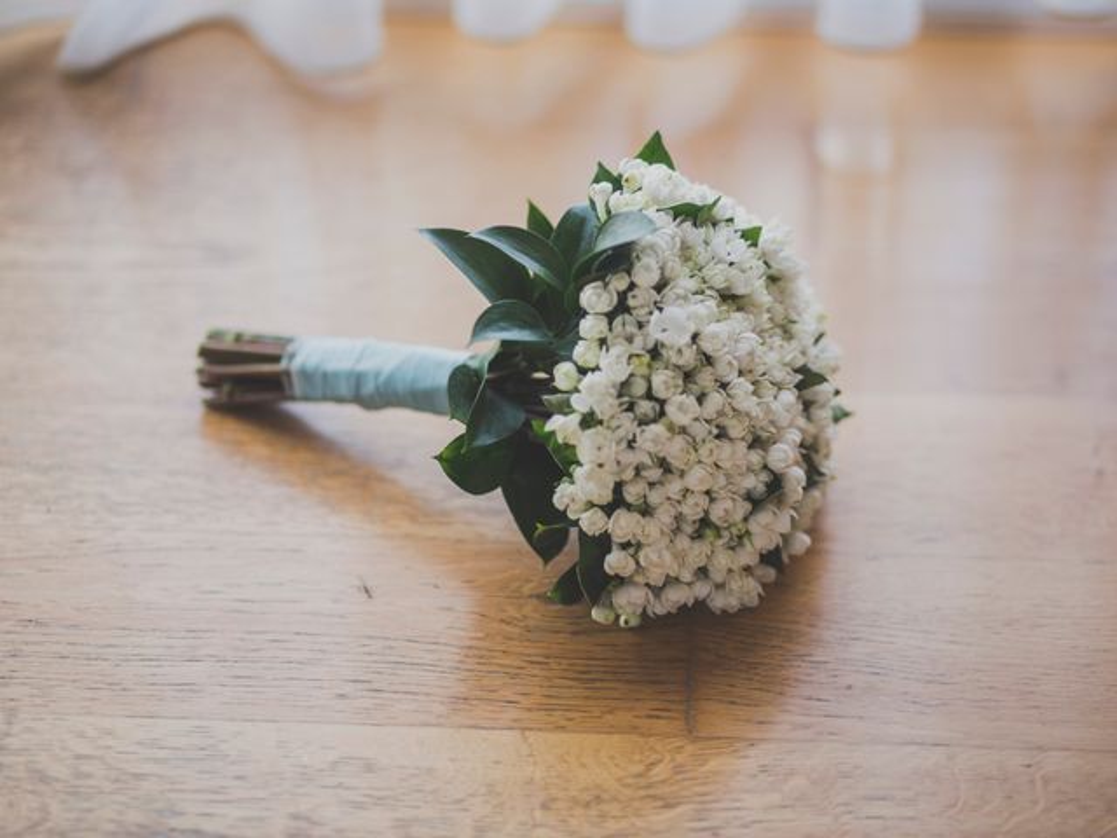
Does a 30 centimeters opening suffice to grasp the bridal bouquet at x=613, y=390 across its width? Yes
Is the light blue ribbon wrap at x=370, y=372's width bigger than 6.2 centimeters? No
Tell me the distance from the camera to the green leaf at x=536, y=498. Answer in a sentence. It's roughly 90.1 centimeters from the lens.
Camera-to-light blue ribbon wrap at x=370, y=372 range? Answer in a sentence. The camera is 102.0 centimeters from the light blue ribbon wrap at x=370, y=372.
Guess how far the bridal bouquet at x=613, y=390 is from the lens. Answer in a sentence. The bridal bouquet at x=613, y=390 sits about 84.9 centimeters away.
